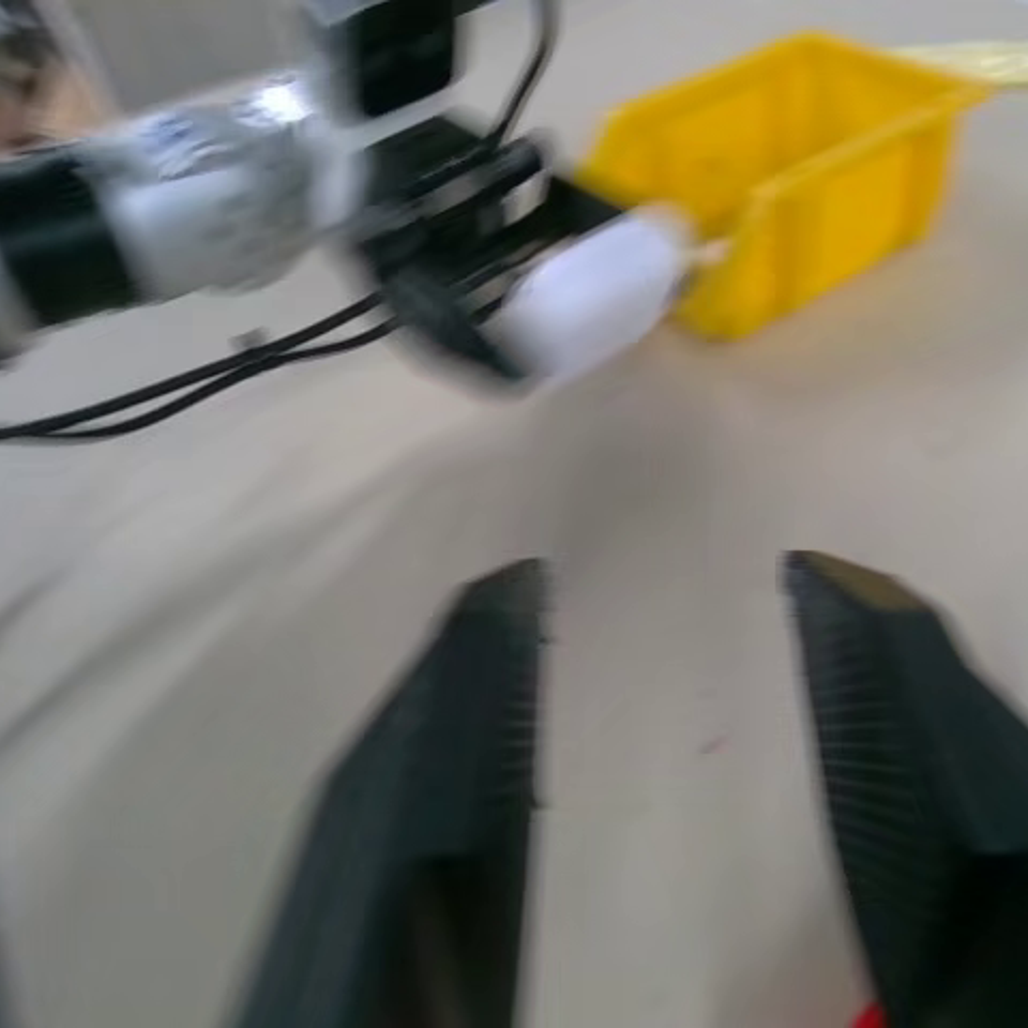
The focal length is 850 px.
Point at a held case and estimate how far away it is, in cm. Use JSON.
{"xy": [594, 292], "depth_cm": 22.2}
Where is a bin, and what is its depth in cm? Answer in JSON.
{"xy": [810, 127], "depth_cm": 47.6}
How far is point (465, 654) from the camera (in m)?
0.076
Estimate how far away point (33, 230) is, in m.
0.253
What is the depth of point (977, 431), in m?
0.350
